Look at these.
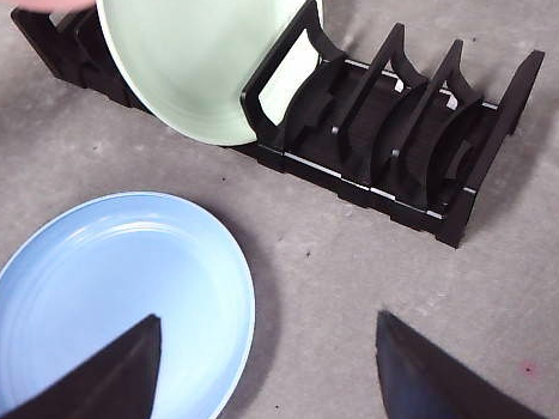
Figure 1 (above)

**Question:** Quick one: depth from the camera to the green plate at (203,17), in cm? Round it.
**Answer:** 40 centimeters

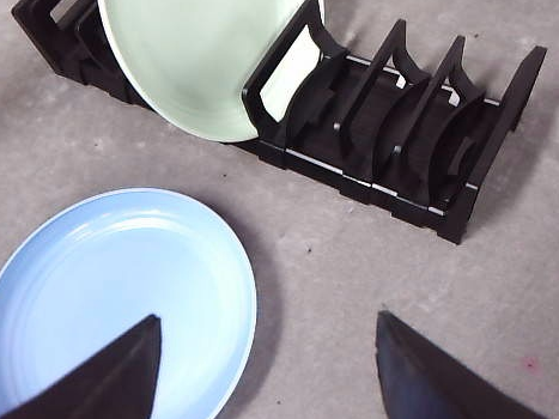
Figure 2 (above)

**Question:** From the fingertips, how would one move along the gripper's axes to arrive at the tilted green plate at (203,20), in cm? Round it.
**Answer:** Left 5 centimeters, up 5 centimeters and forward 32 centimeters

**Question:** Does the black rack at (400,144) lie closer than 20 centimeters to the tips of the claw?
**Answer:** Nope

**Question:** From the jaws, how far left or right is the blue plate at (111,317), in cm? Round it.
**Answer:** Left 11 centimeters

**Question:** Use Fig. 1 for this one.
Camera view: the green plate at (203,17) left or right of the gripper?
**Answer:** Left

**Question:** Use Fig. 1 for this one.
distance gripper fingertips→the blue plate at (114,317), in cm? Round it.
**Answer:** 29 centimeters

